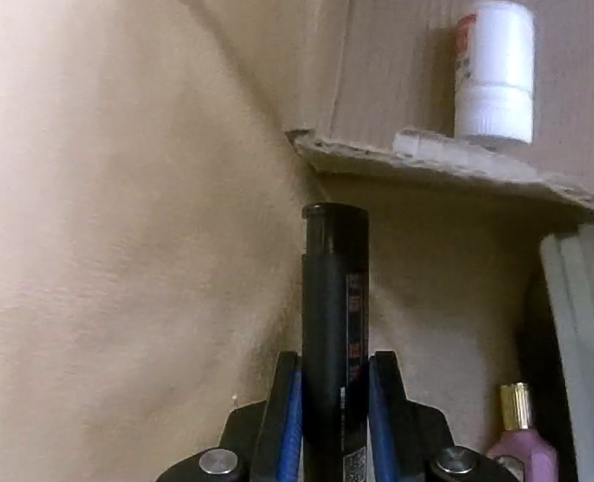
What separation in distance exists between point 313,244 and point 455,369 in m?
0.072

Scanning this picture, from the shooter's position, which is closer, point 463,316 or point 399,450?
point 399,450

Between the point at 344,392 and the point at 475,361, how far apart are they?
0.065 metres

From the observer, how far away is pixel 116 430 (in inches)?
5.85

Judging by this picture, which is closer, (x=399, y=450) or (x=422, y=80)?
(x=399, y=450)

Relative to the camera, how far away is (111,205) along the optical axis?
162 millimetres

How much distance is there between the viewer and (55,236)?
0.161m

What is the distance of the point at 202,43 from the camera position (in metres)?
0.170

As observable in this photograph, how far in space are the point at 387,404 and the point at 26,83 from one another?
0.180 m

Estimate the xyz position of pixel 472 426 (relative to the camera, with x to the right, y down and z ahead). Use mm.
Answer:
(56, 60, 146)

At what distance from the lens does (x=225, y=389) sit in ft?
0.492

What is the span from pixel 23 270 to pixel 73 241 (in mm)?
23

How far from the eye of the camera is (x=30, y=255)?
0.525 feet

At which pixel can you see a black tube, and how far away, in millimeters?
[335, 332], 108 millimeters

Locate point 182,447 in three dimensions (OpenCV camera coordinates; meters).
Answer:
(-0.037, 0.066, 0.147)

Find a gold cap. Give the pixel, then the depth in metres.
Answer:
(516, 404), 0.138 metres

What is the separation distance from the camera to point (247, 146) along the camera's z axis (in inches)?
6.42

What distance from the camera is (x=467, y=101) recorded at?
0.147 m

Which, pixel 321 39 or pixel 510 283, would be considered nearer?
pixel 321 39
